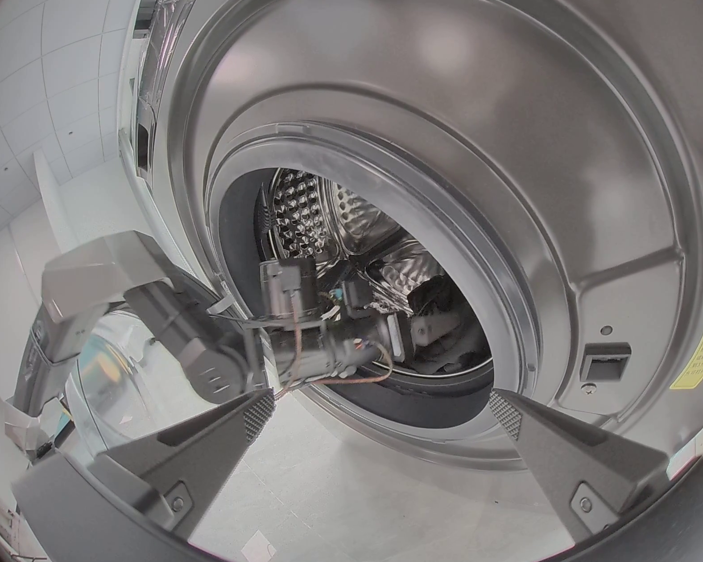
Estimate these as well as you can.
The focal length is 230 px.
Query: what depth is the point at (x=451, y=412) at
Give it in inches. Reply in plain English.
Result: Its depth is about 7.8 in.
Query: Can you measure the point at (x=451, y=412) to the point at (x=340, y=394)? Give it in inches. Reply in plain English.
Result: That's roughly 6.1 in.
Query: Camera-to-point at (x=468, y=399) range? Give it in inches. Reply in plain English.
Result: The camera is 7.6 in from the point at (x=468, y=399).
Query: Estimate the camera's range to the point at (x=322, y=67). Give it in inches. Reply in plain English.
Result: 2.8 in or so.
